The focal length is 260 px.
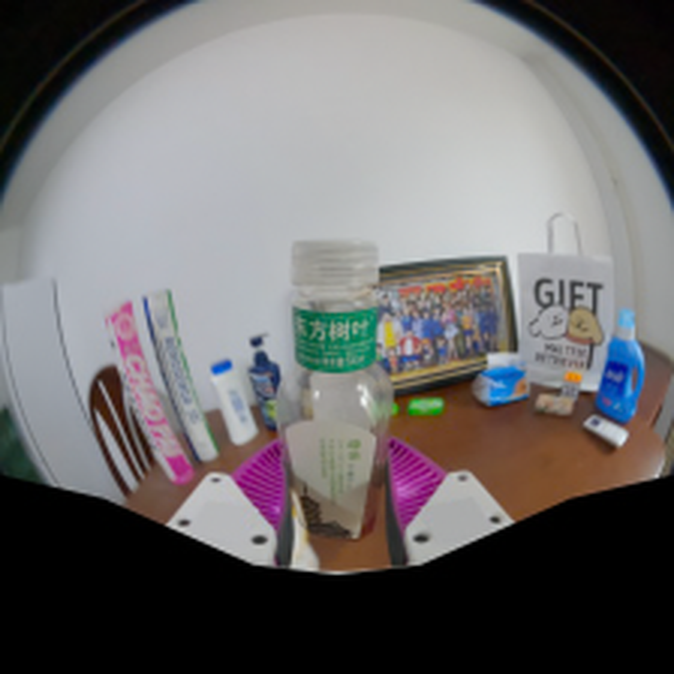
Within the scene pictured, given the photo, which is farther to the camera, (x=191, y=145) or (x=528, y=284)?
(x=191, y=145)

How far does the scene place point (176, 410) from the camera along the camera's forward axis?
18.44 inches

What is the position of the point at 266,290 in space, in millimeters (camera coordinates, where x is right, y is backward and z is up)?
(-204, -715, 127)

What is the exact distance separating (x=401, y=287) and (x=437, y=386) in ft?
0.949

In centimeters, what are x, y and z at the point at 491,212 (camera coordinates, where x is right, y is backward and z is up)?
(50.4, -68.3, 40.6)

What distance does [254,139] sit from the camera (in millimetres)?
605

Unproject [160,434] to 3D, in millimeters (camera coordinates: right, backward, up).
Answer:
(-345, -395, -193)

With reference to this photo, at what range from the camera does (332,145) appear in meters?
0.627

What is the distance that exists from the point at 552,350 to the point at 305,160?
0.853 m

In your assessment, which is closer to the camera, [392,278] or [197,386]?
[392,278]

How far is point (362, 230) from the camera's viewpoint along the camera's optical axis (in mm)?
690

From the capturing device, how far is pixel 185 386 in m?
0.472

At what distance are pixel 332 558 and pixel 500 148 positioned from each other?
1.219 metres

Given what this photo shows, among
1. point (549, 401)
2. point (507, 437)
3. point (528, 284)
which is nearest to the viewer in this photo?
point (507, 437)

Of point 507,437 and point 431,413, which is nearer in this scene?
point 507,437

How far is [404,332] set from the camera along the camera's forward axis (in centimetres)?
68.4

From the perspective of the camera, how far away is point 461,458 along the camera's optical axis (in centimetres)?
40.0

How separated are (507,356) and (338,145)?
0.733m

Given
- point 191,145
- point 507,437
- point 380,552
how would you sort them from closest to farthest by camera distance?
1. point 380,552
2. point 507,437
3. point 191,145

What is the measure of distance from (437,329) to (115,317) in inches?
29.53

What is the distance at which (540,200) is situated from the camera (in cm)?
66.8

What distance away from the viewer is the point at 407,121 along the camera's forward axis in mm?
609

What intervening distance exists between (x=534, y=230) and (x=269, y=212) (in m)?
0.911
